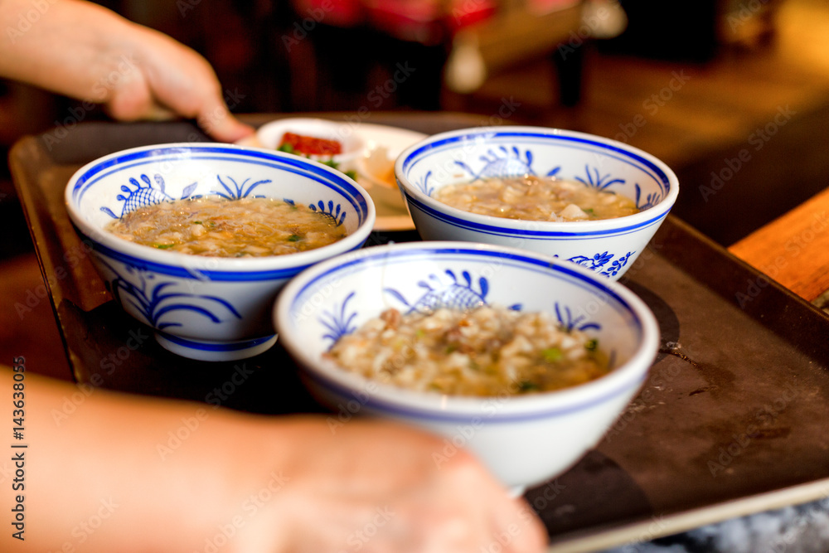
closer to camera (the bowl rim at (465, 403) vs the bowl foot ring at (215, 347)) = the bowl rim
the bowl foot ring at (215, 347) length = 51 millimetres
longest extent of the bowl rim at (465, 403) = 137 millimetres
